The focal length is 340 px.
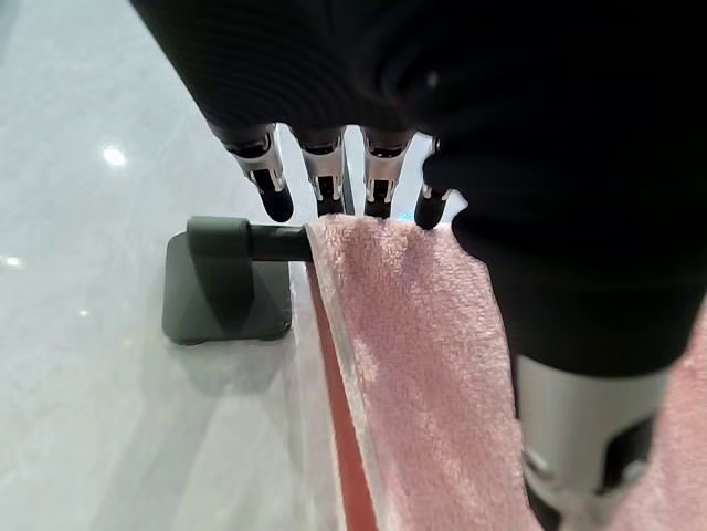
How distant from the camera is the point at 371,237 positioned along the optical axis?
0.476 ft

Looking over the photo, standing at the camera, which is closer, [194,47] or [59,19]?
[194,47]

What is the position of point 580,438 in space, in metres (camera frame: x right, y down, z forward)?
(0.041, 0.029, 0.065)

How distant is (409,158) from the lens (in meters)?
0.270

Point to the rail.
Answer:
(277, 240)

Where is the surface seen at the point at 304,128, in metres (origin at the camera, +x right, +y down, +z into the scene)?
(-0.014, -0.038, 0.084)

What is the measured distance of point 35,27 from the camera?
23.6 cm

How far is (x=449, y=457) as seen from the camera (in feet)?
0.392

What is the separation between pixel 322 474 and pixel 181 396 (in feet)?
0.261

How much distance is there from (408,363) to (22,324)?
0.607ft

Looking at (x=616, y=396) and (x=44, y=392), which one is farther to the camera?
(x=44, y=392)

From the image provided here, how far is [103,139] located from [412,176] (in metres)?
0.206

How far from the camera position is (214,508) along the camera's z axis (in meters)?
0.158

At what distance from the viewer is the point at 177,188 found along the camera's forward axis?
21.6 cm

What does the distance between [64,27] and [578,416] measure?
37.2 centimetres

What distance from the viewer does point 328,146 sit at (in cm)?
11.7

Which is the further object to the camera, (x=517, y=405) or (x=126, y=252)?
(x=126, y=252)

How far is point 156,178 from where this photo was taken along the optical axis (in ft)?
0.704
